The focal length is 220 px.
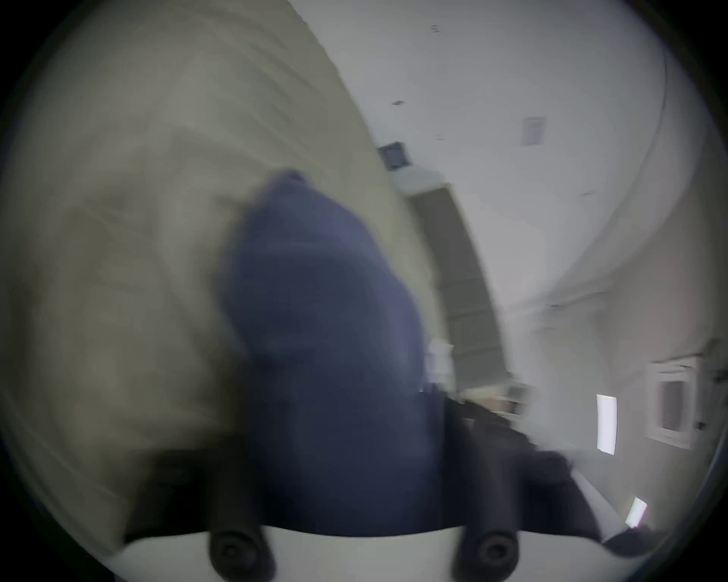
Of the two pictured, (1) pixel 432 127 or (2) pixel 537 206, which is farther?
(2) pixel 537 206

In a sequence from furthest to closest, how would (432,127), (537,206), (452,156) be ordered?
(537,206)
(452,156)
(432,127)

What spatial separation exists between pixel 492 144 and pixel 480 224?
0.658 m

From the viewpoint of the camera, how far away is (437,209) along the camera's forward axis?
1216mm

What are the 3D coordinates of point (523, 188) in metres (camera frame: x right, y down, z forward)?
(1.075, -0.698, 1.083)

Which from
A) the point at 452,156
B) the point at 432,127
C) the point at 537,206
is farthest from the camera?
the point at 537,206

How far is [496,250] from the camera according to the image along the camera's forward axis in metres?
1.639

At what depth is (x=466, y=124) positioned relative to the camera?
816 mm

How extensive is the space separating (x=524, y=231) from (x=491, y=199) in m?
0.508

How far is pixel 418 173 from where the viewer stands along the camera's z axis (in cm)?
113.6

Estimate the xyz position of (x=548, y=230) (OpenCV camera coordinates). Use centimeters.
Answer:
(157.5, -52.6, 135.3)

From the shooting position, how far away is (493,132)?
817mm

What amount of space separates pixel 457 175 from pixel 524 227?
807 mm

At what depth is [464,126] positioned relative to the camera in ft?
2.714

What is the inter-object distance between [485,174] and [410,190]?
501mm

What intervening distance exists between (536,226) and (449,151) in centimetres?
103.9

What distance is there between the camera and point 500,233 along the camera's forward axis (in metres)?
1.485

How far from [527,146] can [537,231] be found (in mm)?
829

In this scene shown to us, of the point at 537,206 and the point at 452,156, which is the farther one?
the point at 537,206

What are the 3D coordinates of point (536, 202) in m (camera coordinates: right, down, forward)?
(1.252, -0.655, 1.151)

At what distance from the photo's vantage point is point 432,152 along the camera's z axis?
1002 mm

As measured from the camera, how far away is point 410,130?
0.908 metres
